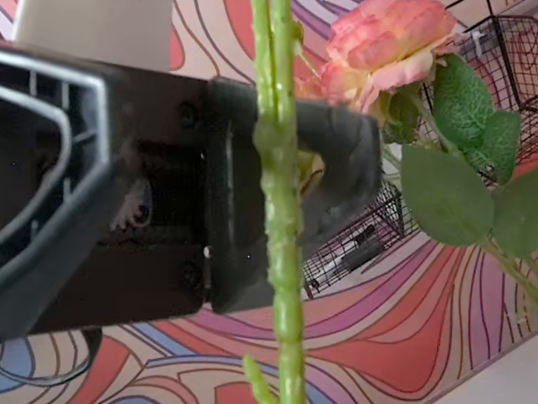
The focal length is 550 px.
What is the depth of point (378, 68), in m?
0.274
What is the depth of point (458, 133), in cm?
28.0
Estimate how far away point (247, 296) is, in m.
0.169
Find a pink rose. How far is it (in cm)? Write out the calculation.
Position in the image: (392, 36)
Endpoints: (320, 84), (444, 10)
Apparent size = √((444 − 320)² + (84 − 10)²) = 144 px
True size ≈ 7.2 cm
Distance from the camera = focal length × true size ÷ apparent size = 550 × 7.2 ÷ 144 = 27.5 cm
